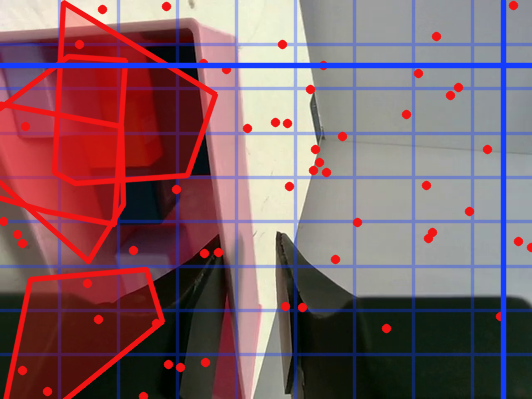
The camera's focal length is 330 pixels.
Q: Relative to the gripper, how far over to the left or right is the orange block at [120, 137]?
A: 6 cm left.
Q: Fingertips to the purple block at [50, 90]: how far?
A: 10 cm.
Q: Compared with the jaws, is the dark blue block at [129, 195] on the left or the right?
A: Left.
